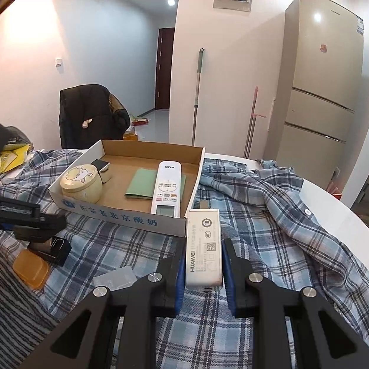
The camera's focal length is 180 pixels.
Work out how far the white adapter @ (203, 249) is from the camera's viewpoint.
10.0 centimetres
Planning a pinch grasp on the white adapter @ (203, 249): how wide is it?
2.0 centimetres
